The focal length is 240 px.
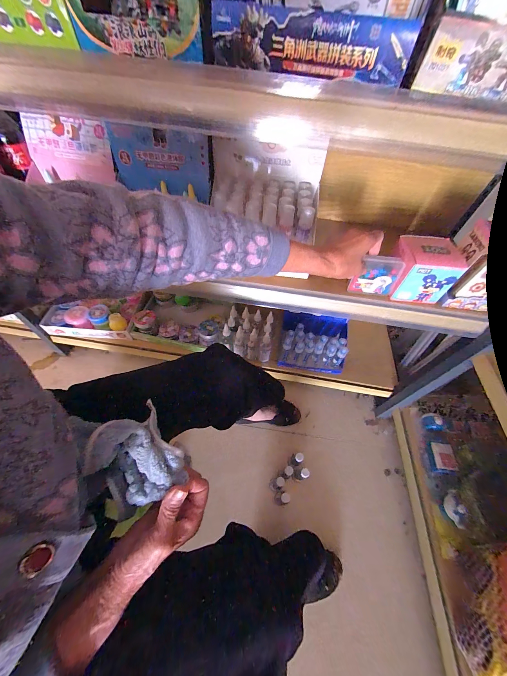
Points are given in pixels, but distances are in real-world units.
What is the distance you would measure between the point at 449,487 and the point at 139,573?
0.70 meters

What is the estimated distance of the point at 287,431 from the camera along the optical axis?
79.2 cm

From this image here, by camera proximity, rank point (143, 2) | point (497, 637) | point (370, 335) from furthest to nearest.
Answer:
point (370, 335)
point (497, 637)
point (143, 2)

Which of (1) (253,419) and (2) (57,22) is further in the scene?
(1) (253,419)

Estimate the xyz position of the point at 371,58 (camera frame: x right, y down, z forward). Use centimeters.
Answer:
(13.6, -32.4, 27.8)

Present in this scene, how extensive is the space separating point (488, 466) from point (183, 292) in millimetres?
814

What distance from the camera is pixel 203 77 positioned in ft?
0.88

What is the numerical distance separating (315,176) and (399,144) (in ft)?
0.73

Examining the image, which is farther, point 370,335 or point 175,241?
point 370,335

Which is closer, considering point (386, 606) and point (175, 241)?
point (175, 241)

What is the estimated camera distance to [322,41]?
279 millimetres

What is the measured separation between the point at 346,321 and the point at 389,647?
76.8 centimetres

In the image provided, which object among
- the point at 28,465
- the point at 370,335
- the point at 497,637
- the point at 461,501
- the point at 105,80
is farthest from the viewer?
the point at 370,335

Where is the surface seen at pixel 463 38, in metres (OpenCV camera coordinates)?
(0.208, -0.296, 0.238)

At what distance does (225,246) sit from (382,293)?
36.4cm

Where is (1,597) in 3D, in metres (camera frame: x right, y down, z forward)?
(-0.178, 0.183, 0.170)

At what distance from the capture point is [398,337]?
0.84m

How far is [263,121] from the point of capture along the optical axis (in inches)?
16.05

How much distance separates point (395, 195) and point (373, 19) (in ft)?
1.26

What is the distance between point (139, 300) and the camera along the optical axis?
842 millimetres

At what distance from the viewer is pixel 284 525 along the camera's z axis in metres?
0.67

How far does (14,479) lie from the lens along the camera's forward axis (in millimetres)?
184

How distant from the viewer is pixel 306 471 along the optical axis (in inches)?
25.35
